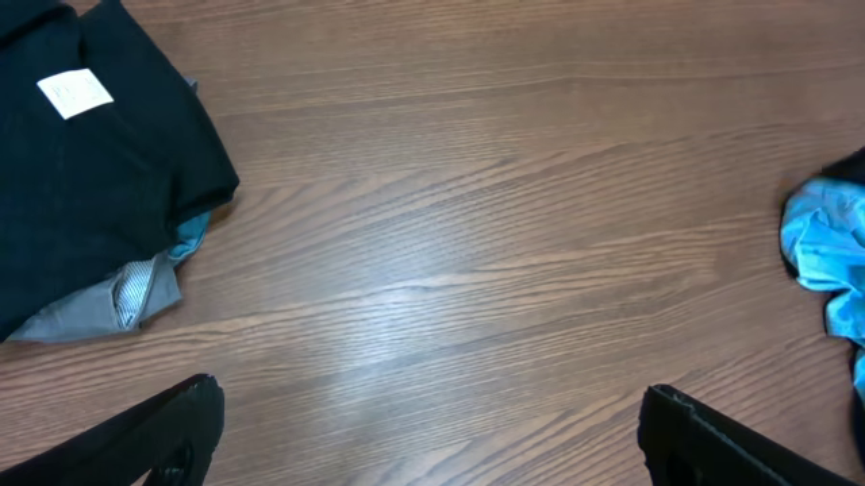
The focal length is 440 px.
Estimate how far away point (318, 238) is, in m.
0.44
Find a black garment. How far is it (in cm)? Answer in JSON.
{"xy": [112, 173], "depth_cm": 29.8}
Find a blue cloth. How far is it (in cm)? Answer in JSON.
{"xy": [825, 213], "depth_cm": 55.6}
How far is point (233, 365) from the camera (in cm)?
39.3
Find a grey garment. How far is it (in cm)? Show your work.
Position in the image: (106, 309)
Edges: (84, 289), (107, 334)
Size in the image = sqrt((107 - 84)**2 + (334 - 289)**2) = 51 px
Physical size ~ 3.6 cm
Depth = focal length * physical size / size in the image = 440 * 3.6 / 51 = 31.1 cm
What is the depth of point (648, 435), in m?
0.09
